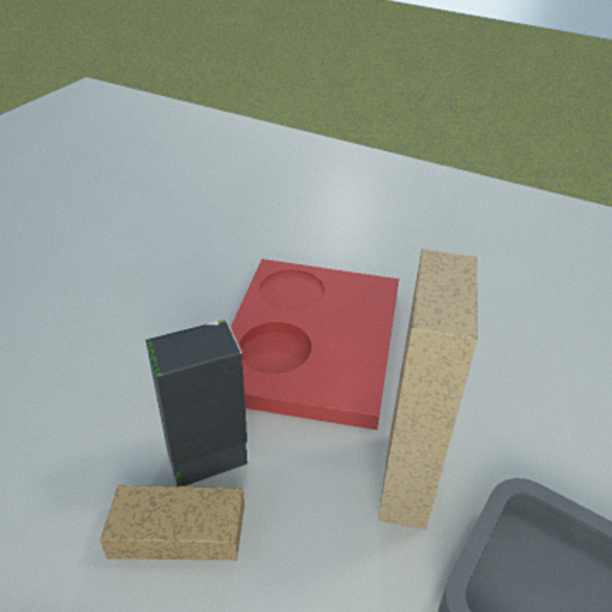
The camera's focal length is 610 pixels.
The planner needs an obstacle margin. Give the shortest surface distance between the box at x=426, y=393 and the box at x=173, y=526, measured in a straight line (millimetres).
about 74 millimetres
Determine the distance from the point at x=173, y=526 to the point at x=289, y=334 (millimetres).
about 164 millimetres
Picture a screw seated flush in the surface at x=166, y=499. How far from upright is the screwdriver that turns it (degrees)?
about 0 degrees
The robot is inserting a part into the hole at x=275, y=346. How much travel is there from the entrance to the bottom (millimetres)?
about 10 millimetres
